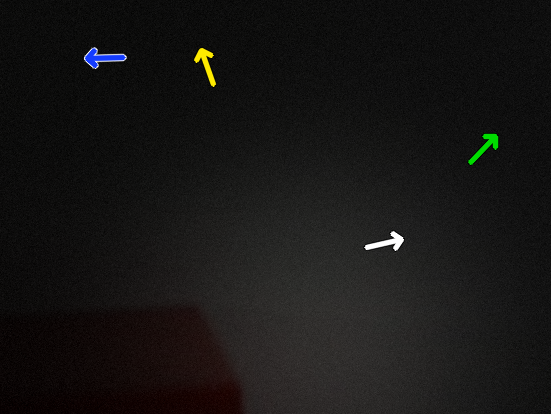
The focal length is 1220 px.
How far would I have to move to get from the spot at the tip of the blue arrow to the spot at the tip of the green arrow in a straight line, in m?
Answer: 0.050 meters
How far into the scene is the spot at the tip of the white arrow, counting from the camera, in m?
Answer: 0.150 meters
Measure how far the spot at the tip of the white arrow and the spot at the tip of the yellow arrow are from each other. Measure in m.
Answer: 0.033 meters
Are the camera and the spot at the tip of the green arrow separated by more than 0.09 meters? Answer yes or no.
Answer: yes
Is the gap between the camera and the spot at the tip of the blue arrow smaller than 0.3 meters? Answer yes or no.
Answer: yes
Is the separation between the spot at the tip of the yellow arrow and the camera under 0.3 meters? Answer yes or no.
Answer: yes
